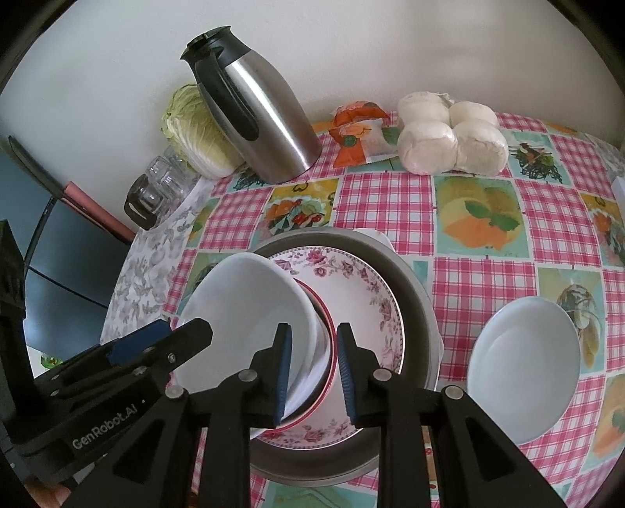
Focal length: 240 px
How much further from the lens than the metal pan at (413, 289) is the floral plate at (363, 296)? Approximately 0.036 meters.
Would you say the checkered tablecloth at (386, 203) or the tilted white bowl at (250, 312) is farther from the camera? I think the checkered tablecloth.
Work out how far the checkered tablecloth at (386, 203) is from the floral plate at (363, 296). Roughly 0.135 meters.
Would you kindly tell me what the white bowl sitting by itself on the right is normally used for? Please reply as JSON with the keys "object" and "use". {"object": "white bowl", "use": "holding or serving food"}
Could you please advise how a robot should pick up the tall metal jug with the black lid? Grip it firmly by its black handle and keep it upright, in case there is liquid inside.
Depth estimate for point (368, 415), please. 0.065 meters.
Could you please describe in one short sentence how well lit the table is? The table is well lit, and the things on it are easy to see.
